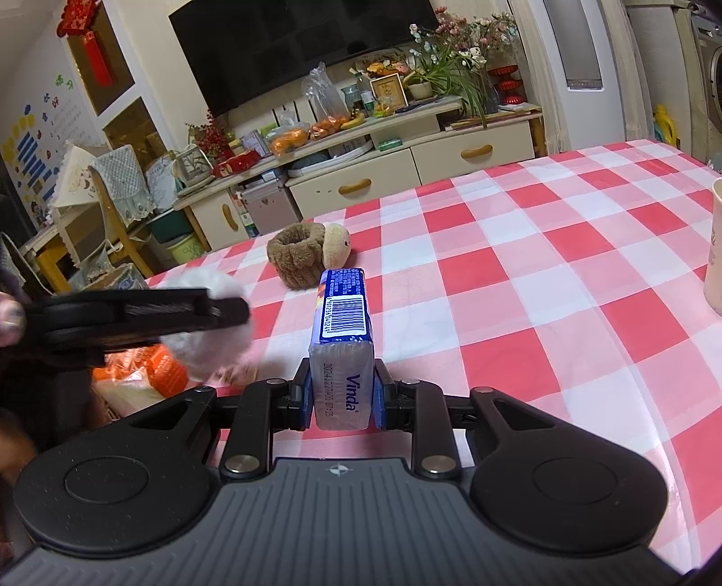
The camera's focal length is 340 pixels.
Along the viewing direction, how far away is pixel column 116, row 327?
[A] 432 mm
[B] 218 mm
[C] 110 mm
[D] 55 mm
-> C
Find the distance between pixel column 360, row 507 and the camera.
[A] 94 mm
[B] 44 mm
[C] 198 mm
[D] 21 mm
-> B
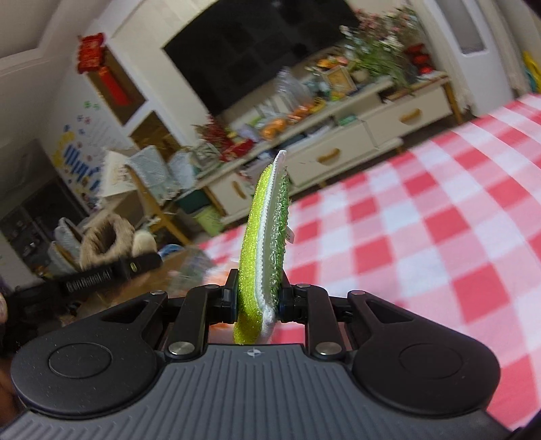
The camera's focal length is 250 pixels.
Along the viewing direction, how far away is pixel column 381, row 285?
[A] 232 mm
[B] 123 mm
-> A
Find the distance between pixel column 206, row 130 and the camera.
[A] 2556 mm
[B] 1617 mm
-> B
